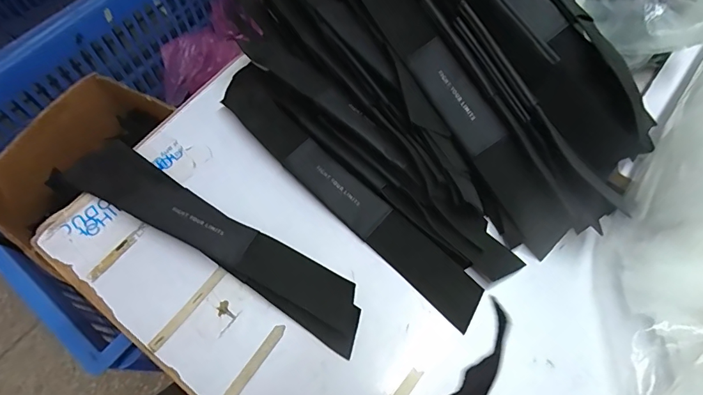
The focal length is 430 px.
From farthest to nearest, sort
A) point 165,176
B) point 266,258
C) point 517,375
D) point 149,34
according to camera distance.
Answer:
point 149,34 > point 165,176 > point 266,258 > point 517,375

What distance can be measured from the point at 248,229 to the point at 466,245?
18.5 cm

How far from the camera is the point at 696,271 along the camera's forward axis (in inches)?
12.26

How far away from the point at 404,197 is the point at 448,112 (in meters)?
0.082

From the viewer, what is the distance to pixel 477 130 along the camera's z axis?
361 mm

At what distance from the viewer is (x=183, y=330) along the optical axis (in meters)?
0.346

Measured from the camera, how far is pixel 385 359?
0.333m

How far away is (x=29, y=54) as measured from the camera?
0.841 m

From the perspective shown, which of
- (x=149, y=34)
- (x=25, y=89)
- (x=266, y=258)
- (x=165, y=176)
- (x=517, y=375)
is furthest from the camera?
(x=149, y=34)

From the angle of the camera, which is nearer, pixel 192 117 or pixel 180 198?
pixel 180 198

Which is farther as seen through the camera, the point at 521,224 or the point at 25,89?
the point at 25,89

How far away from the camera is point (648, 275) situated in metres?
0.334

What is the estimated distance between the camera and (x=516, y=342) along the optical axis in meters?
0.336

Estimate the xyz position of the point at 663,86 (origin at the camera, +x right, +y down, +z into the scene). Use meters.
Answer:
(0.304, -0.108, 0.415)

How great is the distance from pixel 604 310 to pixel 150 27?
1130 millimetres

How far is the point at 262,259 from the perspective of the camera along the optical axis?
356 millimetres

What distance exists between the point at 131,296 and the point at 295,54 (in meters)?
0.276

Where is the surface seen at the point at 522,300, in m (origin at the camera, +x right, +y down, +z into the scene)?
(0.142, 0.086, 0.354)

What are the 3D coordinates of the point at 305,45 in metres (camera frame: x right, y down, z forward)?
(-0.046, -0.152, 0.426)

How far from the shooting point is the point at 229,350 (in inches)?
13.28

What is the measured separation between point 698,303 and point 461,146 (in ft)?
0.668

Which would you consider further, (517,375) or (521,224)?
(521,224)

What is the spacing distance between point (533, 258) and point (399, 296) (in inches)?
4.82
